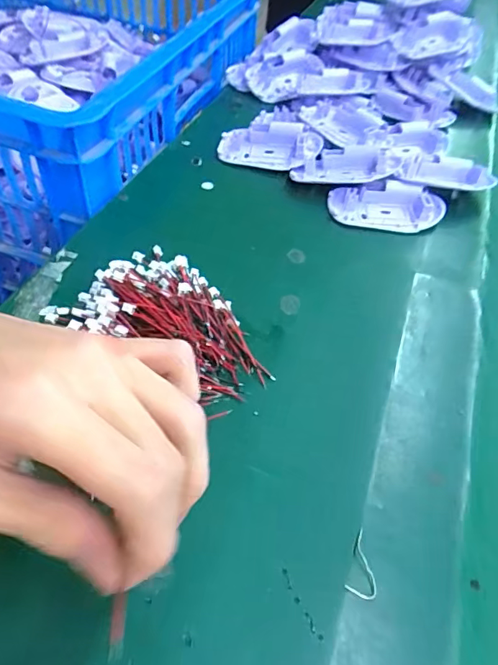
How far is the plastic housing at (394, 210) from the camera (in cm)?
39.7
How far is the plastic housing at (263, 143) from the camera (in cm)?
44.5
